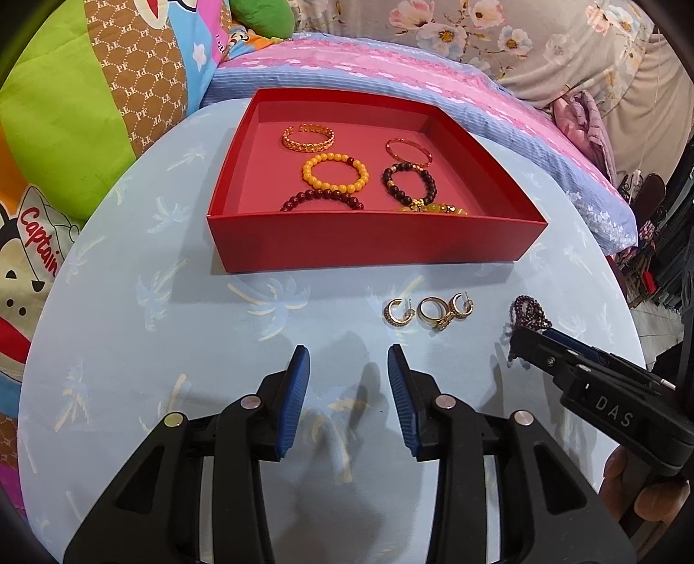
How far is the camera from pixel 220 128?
0.272 metres

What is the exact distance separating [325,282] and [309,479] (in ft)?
0.381

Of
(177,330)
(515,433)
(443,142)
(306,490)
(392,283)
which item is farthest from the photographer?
(443,142)

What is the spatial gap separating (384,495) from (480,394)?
8.4 centimetres

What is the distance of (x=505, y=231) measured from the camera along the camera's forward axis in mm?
166

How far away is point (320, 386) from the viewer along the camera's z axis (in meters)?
0.133

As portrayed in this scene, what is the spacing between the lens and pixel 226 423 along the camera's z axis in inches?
2.58

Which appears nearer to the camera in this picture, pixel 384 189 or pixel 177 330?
pixel 177 330

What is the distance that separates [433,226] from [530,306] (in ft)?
0.364

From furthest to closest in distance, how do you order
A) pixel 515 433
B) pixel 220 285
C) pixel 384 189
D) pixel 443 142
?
pixel 443 142
pixel 384 189
pixel 220 285
pixel 515 433

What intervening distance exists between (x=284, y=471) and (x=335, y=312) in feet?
0.315

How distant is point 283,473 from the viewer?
10.4cm

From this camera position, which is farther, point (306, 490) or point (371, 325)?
point (371, 325)

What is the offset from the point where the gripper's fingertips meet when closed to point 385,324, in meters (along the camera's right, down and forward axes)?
(0.024, -0.009, 0.029)

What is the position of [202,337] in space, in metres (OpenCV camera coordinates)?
(-0.083, 0.032, 0.135)

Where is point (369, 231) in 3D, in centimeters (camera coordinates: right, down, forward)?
(1.2, -2.8, 14.7)

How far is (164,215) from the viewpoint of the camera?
0.180 metres

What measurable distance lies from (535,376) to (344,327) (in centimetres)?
14.5

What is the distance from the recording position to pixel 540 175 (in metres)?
0.359

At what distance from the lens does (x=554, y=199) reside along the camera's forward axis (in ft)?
1.046

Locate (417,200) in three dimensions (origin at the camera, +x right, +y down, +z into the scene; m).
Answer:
(0.062, -0.071, 0.220)

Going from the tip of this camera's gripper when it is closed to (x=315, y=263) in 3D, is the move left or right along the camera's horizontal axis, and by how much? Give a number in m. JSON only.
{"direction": "left", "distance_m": 0.020}

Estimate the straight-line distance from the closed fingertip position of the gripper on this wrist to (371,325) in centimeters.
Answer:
3.2

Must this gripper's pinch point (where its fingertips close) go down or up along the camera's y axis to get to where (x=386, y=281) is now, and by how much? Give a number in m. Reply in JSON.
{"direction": "up", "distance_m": 0.035}

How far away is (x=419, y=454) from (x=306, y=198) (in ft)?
0.629

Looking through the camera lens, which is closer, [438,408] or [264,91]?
[438,408]

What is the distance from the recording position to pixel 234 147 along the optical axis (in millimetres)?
166
